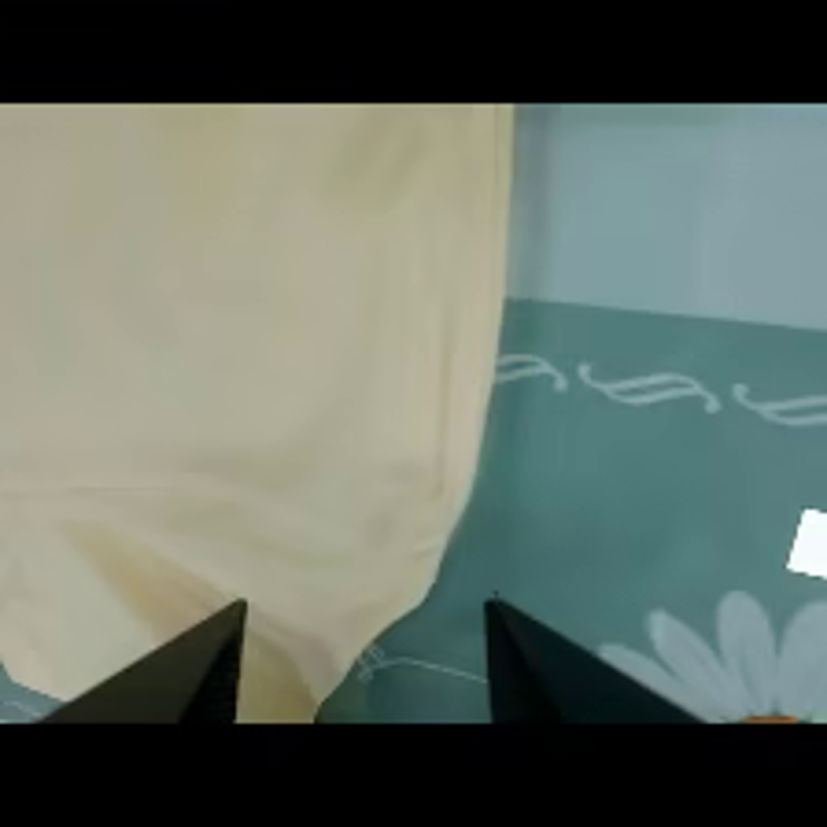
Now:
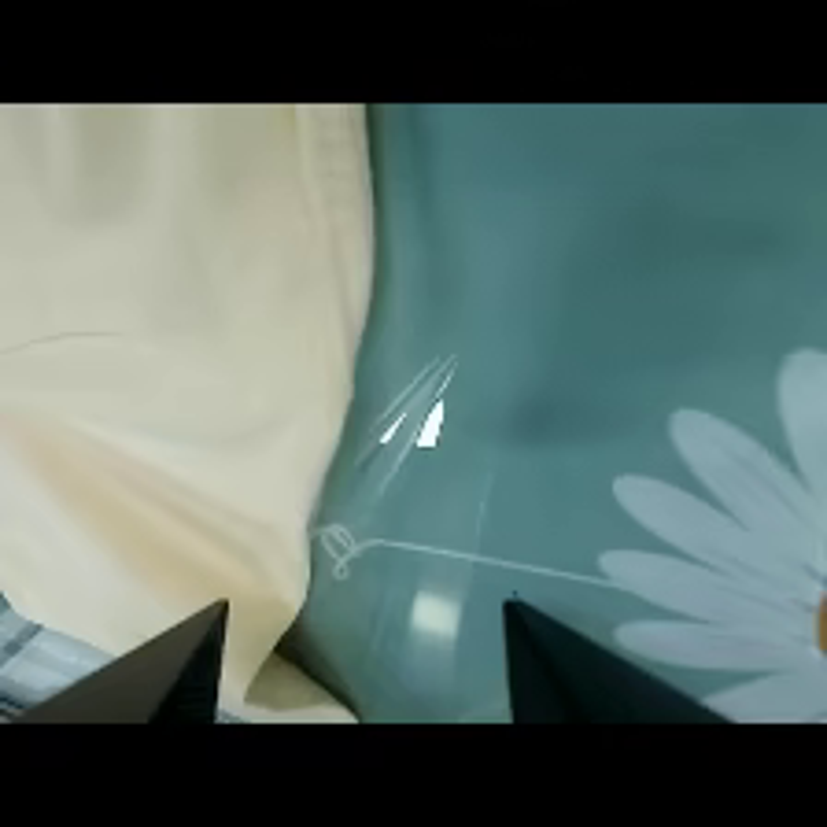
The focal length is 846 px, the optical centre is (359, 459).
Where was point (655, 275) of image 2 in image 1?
[648, 510]
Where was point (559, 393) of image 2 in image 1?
[570, 568]
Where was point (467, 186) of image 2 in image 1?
[531, 438]
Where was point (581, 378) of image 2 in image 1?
[587, 561]
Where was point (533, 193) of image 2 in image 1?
[576, 451]
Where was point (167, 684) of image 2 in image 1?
on the gripper
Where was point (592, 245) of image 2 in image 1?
[611, 487]
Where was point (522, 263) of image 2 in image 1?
[560, 488]
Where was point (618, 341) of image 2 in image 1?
[616, 543]
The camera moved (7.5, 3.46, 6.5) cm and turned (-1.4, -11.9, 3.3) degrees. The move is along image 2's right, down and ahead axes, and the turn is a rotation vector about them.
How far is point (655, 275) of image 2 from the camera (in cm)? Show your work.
Match in image 1: (648, 510)
Lens distortion: small
Without the rotation = (648, 510) rotated by (1.4, 11.9, -3.3) degrees = (864, 470)
Disparity in x = 864 − 655 = 209 px
Pixels from centre = 864 − 359 = 505 px
Depth = (focal length × move right − pixels from centre × move ahead) ÷ disparity = (846 × 7.5 − 505 × 6.5) ÷ 209 = (6345 − 3282.5) ÷ 209 = 3062.5 ÷ 209 = 14.7 cm
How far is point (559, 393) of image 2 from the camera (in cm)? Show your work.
Match in image 1: (570, 568)
Lens distortion: small
Without the rotation = (570, 568) rotated by (1.4, 11.9, -3.3) degrees = (775, 536)
Disparity in x = 775 − 559 = 216 px
Pixels from centre = 775 − 359 = 416 px
Depth = (focal length × move right − pixels from centre × move ahead) ÷ disparity = (846 × 7.5 − 416 × 6.5) ÷ 216 = (6345 − 2704) ÷ 216 = 3641 ÷ 216 = 16.9 cm
